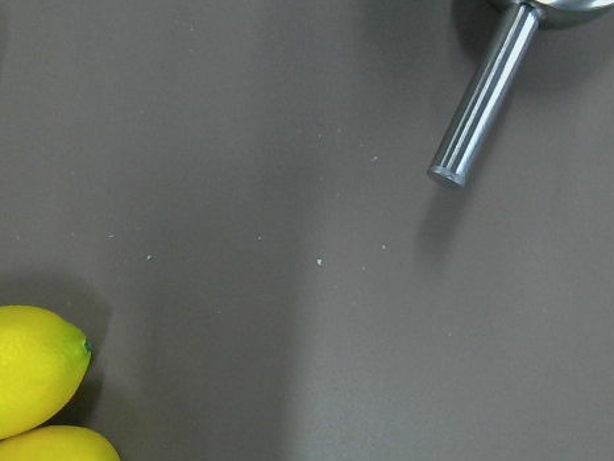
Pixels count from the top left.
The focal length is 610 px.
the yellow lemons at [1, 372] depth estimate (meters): 0.304
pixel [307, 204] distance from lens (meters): 0.343
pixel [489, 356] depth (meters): 0.333
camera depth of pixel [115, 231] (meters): 0.354
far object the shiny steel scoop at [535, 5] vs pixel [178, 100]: pixel [178, 100]
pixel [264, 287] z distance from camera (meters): 0.346
